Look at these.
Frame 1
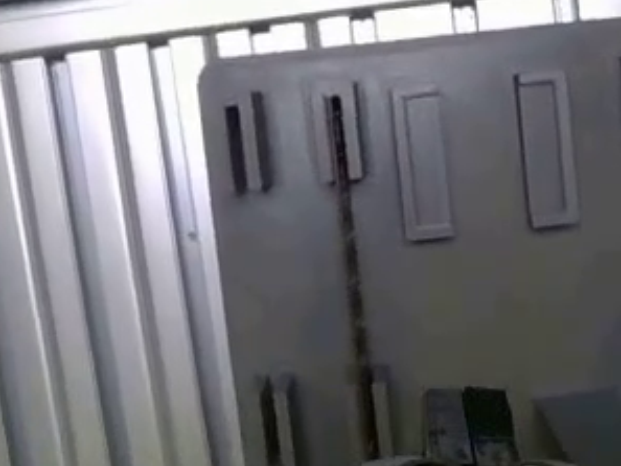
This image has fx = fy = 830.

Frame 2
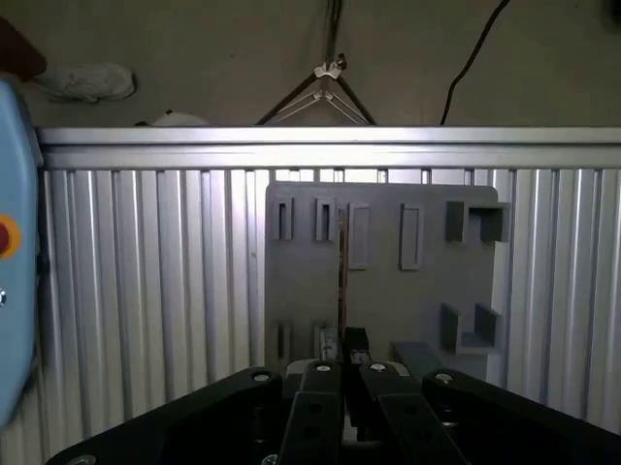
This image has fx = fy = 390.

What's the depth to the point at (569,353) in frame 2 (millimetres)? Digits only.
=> 361
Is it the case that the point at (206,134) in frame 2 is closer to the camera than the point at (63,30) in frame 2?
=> yes
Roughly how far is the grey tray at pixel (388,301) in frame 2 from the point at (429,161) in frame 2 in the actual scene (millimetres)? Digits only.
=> 132
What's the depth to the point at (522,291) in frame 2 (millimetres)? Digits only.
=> 356
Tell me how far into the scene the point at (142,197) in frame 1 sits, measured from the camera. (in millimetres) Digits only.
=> 330
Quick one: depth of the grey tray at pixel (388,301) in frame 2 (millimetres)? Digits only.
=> 346
